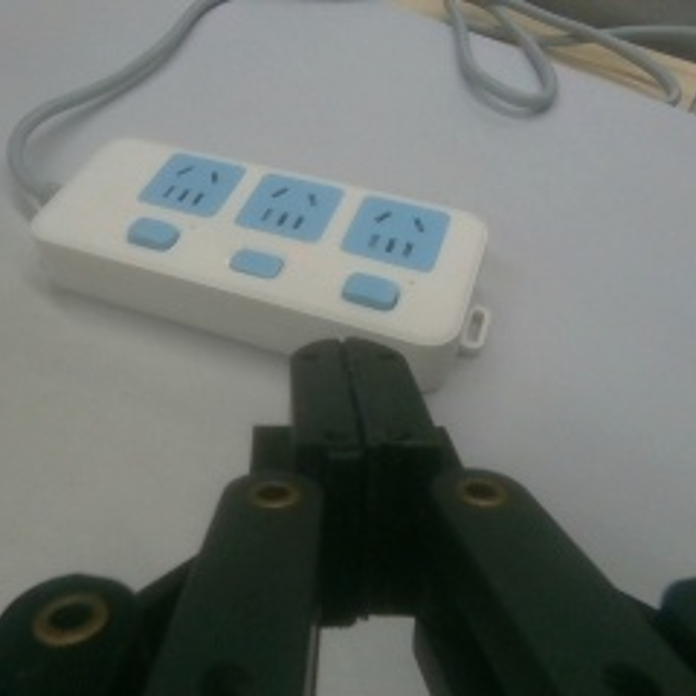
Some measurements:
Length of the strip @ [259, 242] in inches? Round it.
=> 7 inches
